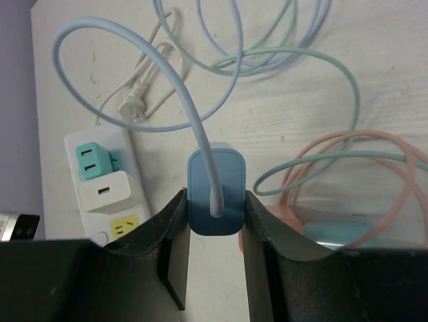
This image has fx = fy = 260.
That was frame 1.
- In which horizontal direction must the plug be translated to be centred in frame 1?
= right
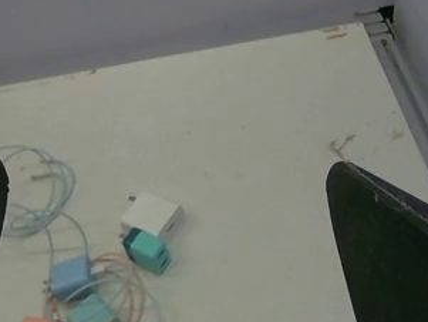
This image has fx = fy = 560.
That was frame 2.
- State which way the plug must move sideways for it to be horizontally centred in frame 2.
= right
